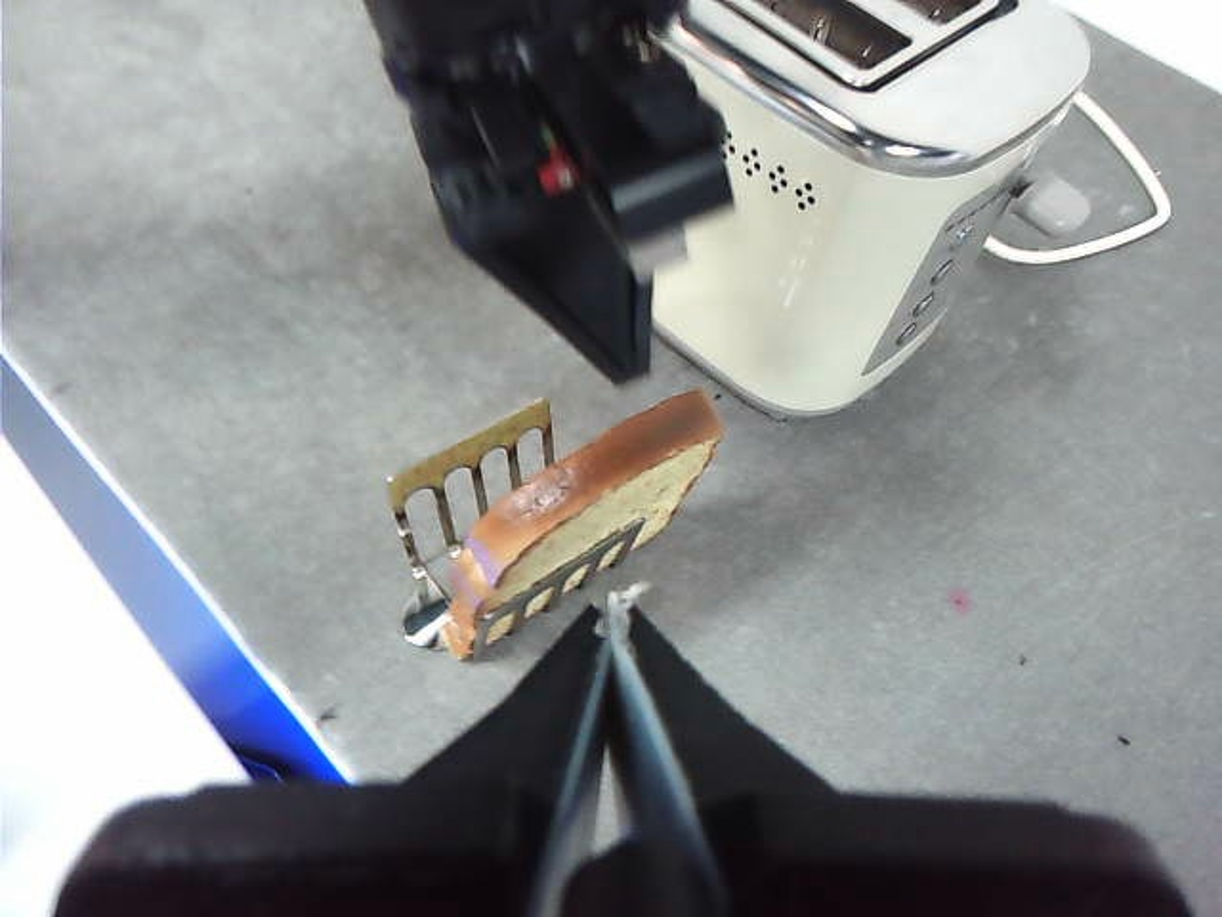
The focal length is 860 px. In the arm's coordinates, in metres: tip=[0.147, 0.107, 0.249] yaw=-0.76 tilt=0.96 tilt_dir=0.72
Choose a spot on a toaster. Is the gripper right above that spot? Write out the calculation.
Toaster: pixel (888, 123)
Where the gripper would land: (542, 869)
Offset right in the picture ≈ 0.103 m
Offset up in the picture ≈ 0.222 m
Picture right, in the arm's axes = (cos(yaw), sin(yaw)) = (cos(-0.76), sin(-0.76)) = (0.725, -0.689)
Picture up, in the arm's axes = (-sin(yaw), cos(yaw)) = (0.689, 0.725)
Move = offset right × picture right + offset up × picture up = 0.103 × (0.725, -0.689) + 0.222 × (0.689, 0.725) = (0.228, 0.090) m
Goal = tip + move = (0.147, 0.107) + (0.228, 0.090) = (0.375, 0.197) m
Distance to move = √(0.228² + 0.090²) = 0.245 m
Lined up (within 0.02 m)? 0.245 ≥ 0.02, so no
